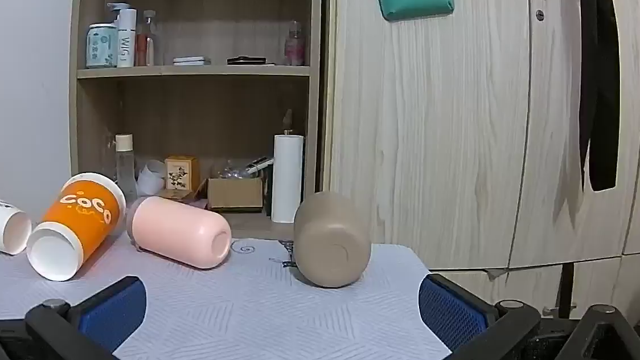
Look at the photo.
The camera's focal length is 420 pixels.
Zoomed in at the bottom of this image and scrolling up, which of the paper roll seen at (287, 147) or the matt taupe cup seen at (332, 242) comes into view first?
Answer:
the matt taupe cup
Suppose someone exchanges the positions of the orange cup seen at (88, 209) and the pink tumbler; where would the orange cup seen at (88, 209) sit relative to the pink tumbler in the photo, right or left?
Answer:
right
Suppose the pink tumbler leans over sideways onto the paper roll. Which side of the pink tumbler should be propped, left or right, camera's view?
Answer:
right
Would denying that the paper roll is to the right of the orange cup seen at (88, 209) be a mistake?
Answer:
yes
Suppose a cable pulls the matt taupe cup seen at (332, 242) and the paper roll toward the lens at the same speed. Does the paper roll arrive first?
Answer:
no
